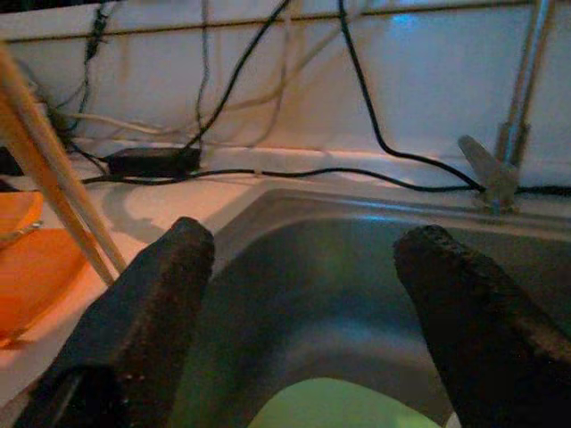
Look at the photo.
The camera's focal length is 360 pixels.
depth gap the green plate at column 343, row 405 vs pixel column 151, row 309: 292 millimeters
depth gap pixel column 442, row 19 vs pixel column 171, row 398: 293 millimeters
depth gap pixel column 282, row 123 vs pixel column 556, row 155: 96 millimeters
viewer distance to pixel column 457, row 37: 362 millimeters
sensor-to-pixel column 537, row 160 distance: 396 millimeters
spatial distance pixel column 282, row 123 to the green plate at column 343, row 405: 344 millimeters
